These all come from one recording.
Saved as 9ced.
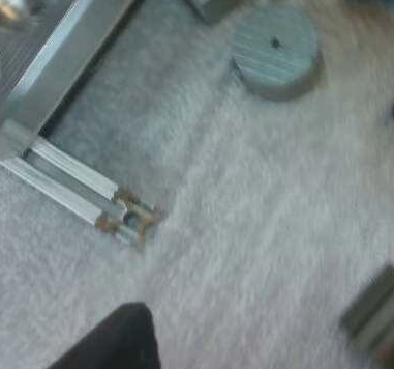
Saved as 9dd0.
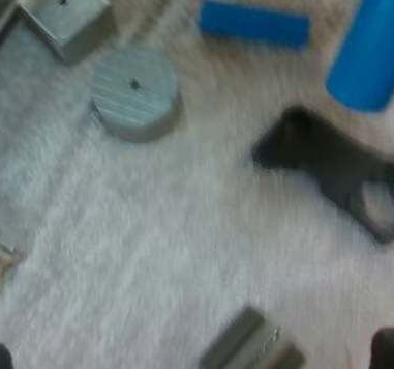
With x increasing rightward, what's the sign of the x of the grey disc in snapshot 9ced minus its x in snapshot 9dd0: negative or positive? Positive
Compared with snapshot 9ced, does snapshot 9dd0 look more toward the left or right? Right
